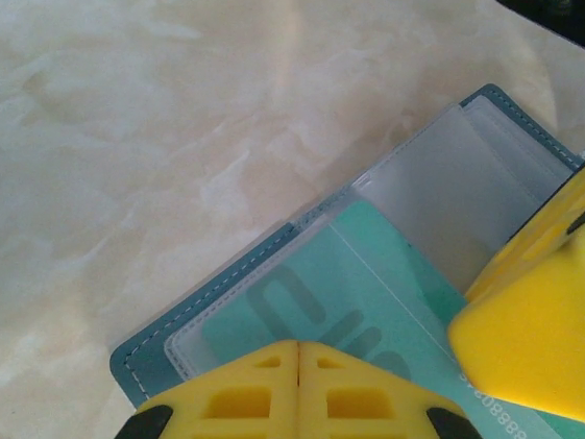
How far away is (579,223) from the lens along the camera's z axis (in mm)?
64

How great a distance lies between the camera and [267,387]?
71 millimetres

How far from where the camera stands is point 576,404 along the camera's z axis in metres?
0.066

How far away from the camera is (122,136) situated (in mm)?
121

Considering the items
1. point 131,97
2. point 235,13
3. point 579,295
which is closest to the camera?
point 579,295

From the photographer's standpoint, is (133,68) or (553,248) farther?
(133,68)

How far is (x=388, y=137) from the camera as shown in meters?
0.140

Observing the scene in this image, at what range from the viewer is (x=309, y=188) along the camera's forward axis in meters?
0.127

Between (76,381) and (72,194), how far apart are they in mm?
48

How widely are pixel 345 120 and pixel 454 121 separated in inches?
1.63

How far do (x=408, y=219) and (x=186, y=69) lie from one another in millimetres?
87

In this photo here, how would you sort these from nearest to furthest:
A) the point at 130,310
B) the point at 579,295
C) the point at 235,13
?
1. the point at 579,295
2. the point at 130,310
3. the point at 235,13

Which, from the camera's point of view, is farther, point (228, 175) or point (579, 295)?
point (228, 175)

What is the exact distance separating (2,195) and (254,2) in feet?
0.356

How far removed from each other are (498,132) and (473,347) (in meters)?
0.098

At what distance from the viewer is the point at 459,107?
0.151 meters

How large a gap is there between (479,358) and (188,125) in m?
0.101

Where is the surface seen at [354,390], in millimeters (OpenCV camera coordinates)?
(11, 30, 71)

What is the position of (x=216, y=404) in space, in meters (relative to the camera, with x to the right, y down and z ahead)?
(-0.013, 0.032, 0.070)

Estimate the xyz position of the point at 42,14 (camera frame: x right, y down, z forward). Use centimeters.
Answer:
(-8.2, -6.8, 13.3)

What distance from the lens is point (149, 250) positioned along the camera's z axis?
11.0 cm

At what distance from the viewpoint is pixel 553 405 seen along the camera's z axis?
0.229ft
